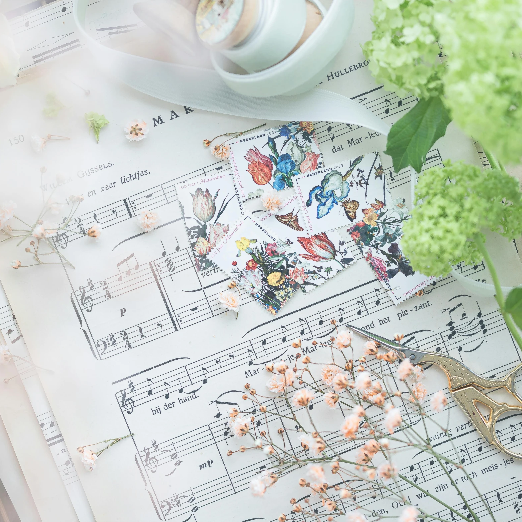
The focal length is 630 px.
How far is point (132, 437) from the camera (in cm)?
27.8
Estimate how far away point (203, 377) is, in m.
0.28
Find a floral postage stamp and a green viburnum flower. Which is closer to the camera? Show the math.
Floral postage stamp: pixel (308, 246), depth ~ 27.6 cm
Green viburnum flower: pixel (459, 214), depth ~ 23.1 cm
Comparison: 23.1 < 27.6
Closer to the camera: green viburnum flower
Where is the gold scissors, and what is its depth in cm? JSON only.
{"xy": [472, 392], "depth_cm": 26.6}
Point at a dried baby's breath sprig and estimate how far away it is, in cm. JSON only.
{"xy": [37, 230], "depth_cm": 27.3}
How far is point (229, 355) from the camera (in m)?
0.28
